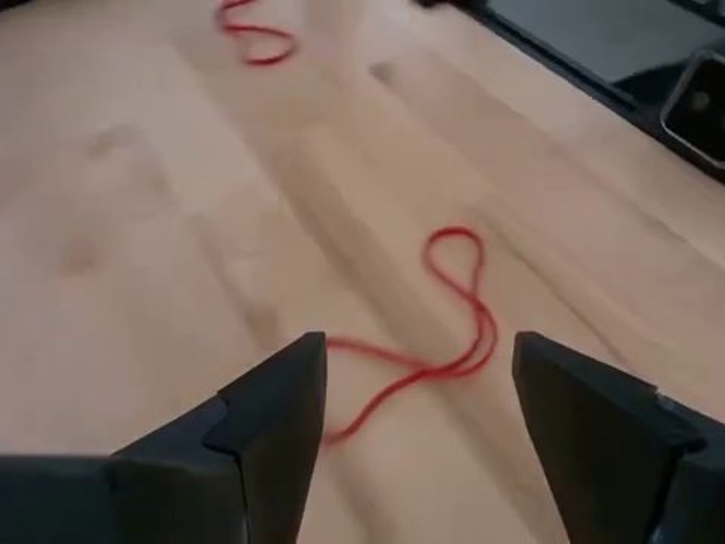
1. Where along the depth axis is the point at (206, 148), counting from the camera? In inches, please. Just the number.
11
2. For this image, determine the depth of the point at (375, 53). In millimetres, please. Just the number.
324
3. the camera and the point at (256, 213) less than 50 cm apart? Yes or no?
yes
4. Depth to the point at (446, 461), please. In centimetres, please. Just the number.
17
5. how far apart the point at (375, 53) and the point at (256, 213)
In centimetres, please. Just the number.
15
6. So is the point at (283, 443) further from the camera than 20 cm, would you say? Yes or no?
no
